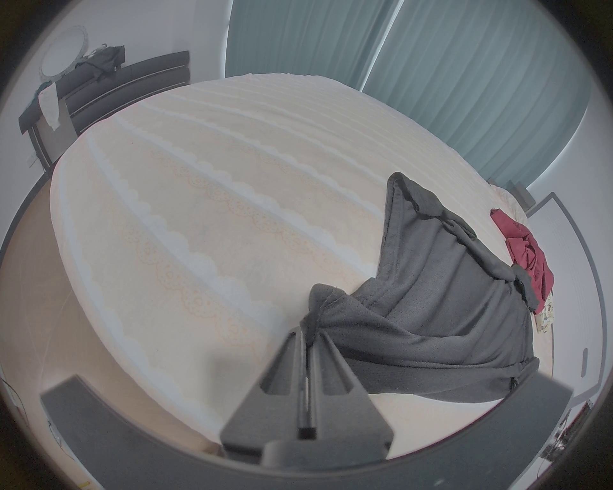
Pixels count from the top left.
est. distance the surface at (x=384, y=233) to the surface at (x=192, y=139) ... 26.5cm
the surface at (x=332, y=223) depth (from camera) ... 15.3cm
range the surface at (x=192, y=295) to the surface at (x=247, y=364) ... 5.6cm
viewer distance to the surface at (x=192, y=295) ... 9.3cm
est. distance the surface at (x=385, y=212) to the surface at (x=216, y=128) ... 26.1cm
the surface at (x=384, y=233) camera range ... 16.3cm
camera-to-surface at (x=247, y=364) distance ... 8.2cm
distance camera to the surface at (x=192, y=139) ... 17.0cm
